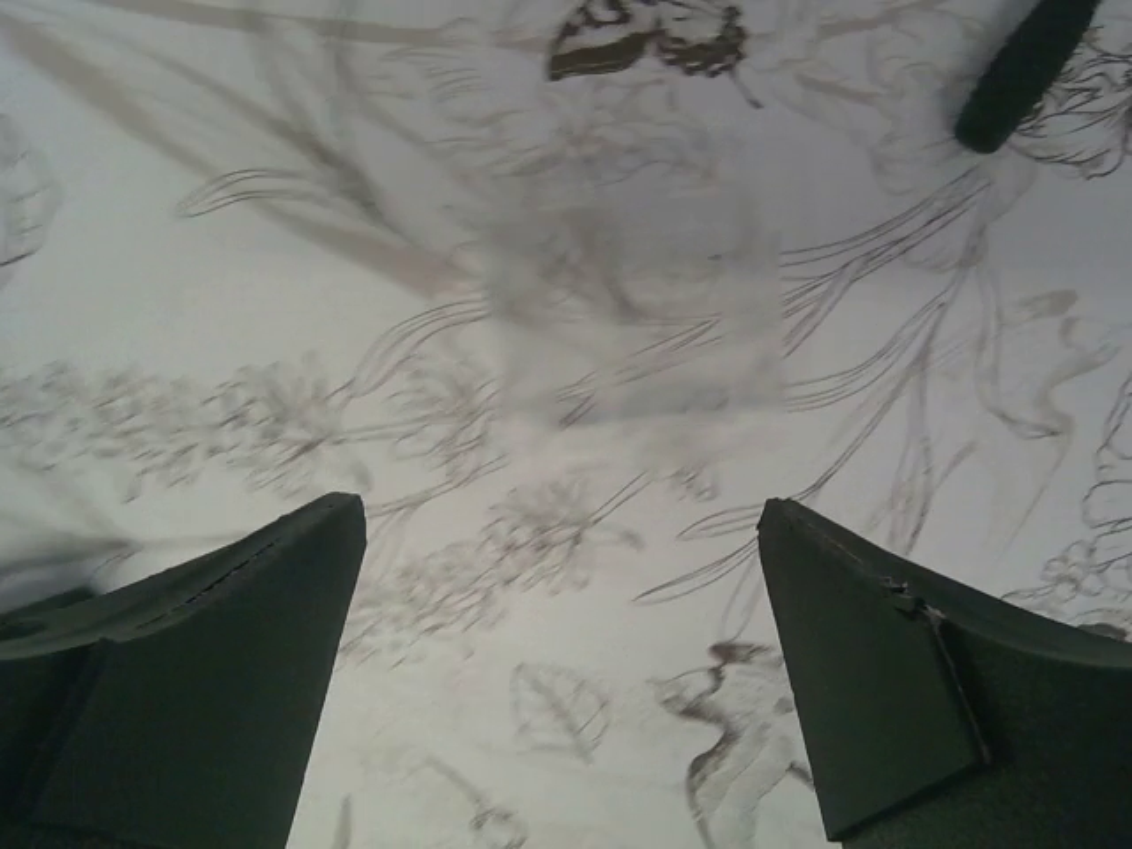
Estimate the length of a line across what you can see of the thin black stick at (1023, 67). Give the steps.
Real size ≈ 1.8 cm
Opposite edges: (1000, 50), (1050, 86)
Size in the image = √((1050 − 1000)² + (86 − 50)²) = 62 px
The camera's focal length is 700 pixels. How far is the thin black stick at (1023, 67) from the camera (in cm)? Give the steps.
Distance = focal length × real size / size in the image = 700 × 1.8 / 62 = 20.3 cm
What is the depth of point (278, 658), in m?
0.106
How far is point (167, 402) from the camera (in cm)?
22.8
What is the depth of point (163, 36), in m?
0.202
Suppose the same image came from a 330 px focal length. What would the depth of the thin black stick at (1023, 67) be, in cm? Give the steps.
Distance = focal length × real size / size in the image = 330 × 1.8 / 62 = 9.6 cm
